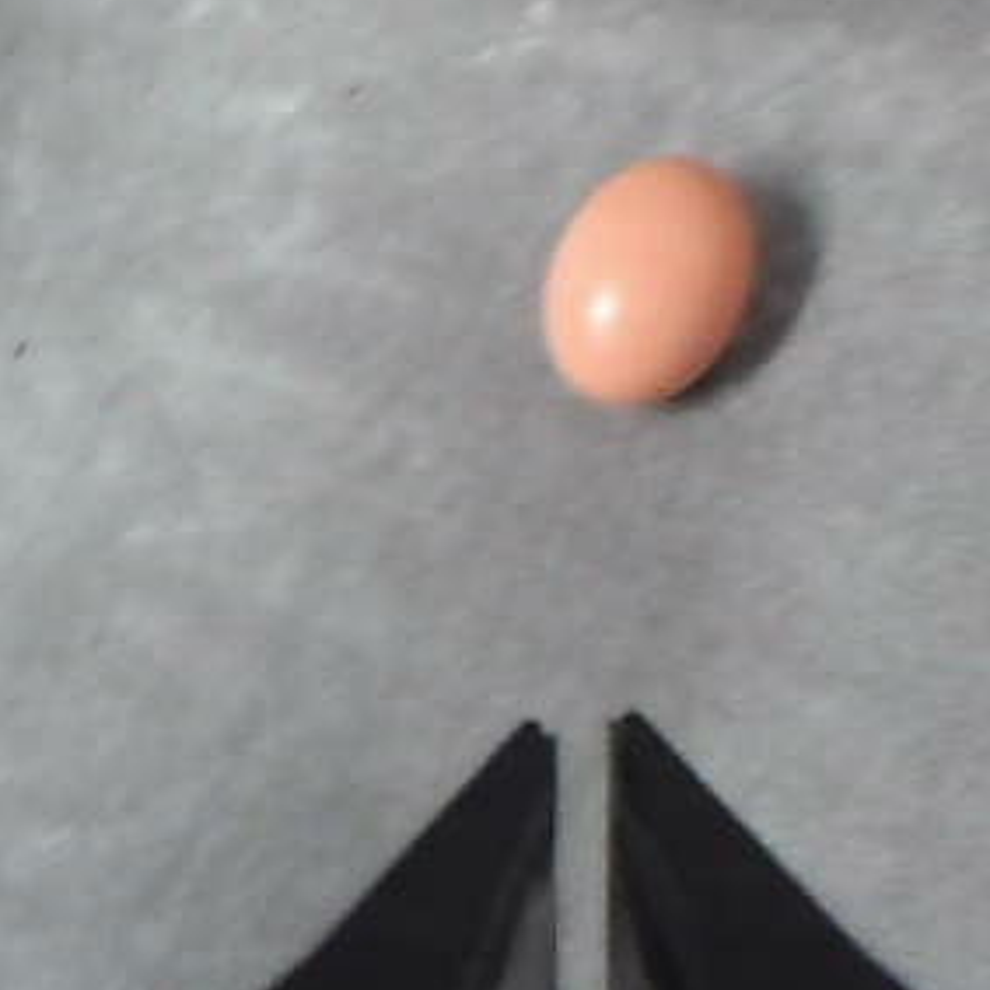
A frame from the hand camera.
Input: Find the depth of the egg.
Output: 33.2 centimeters.
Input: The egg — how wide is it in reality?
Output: 4.4 centimeters.
